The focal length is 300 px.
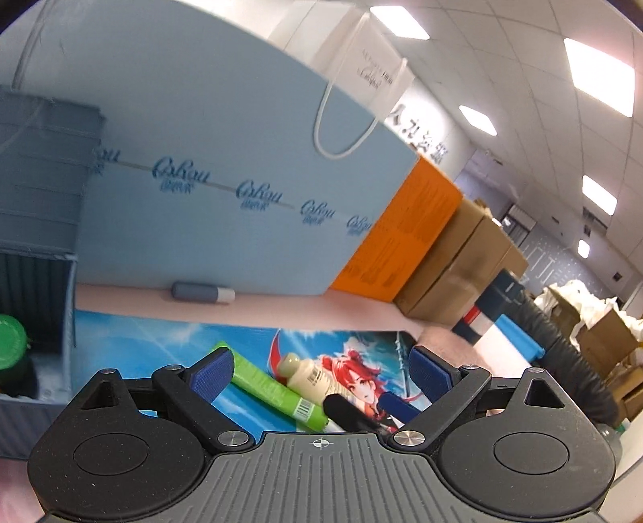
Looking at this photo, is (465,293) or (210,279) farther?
(465,293)

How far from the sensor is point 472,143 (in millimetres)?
5124

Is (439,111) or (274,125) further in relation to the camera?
(439,111)

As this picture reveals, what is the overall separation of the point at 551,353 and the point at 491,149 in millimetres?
4996

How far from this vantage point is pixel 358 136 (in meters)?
0.310

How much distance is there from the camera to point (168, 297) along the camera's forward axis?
305 millimetres

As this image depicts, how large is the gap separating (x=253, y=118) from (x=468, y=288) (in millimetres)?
593

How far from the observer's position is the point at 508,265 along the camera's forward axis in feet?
2.175

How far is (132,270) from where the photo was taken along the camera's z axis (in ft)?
0.865

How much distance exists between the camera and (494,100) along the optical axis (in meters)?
2.879

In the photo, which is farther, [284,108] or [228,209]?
[228,209]

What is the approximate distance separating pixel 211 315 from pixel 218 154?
0.177 metres

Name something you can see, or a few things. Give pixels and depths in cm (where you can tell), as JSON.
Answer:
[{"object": "grey-and-white tube", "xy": [203, 293], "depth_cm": 32.6}, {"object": "light blue carton", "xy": [225, 161], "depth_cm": 24.8}, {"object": "green-capped bottle", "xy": [12, 350]}, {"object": "green tube", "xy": [277, 390], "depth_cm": 27.1}, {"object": "cream tube", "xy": [312, 380], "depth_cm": 28.4}, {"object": "grey-blue bin", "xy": [36, 258]}]

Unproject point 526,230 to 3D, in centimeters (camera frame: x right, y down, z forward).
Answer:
(425.2, -98.6, 515.8)

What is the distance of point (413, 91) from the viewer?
4044 mm

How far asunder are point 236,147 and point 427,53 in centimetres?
410.4

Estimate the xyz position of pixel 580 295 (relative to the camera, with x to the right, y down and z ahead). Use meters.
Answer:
(1.584, 0.109, 1.331)

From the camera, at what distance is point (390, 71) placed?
11.59 inches
